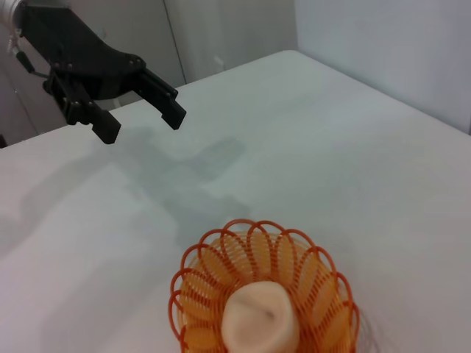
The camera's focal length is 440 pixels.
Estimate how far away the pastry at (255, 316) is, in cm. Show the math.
Actual size ≈ 5.4 cm
Opposite edges: (223, 316), (296, 316)
Apparent size = 296 - 223 = 73 px
Distance = focal length × actual size / apparent size = 440 × 5.4 / 73 = 32.5 cm
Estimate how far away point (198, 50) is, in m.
1.672
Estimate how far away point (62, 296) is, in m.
0.443
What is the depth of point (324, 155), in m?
0.570
